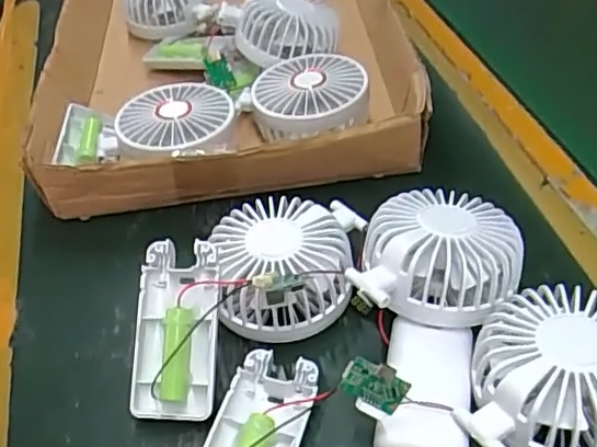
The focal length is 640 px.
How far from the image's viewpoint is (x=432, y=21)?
2.098ft

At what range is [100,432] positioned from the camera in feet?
1.119

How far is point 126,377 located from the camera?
0.366 metres

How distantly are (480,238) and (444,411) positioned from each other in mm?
97

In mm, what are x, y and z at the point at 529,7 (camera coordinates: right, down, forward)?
(257, -241, 720)

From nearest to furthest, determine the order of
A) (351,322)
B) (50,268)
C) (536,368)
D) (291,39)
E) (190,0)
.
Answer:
(536,368), (351,322), (50,268), (291,39), (190,0)

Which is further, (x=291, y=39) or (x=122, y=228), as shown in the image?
(x=291, y=39)

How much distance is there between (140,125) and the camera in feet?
1.543

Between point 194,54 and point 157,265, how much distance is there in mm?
285

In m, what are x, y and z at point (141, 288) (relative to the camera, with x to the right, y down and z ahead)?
(-0.087, 0.036, 0.357)

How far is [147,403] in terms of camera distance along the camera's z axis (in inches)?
13.29

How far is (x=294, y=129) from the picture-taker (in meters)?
0.469

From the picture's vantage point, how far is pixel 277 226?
0.383m

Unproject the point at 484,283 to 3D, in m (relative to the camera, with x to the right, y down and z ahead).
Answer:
(0.099, 0.032, 0.344)

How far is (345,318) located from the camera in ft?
1.251

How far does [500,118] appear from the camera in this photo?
0.513 m

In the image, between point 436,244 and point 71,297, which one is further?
point 71,297

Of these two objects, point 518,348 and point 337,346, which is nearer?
point 518,348

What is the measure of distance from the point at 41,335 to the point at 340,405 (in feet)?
0.623

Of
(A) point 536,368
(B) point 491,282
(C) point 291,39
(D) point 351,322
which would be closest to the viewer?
(A) point 536,368

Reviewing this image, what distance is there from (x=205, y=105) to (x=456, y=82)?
0.214m

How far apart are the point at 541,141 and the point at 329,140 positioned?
0.554 ft

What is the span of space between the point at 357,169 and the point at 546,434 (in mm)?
221
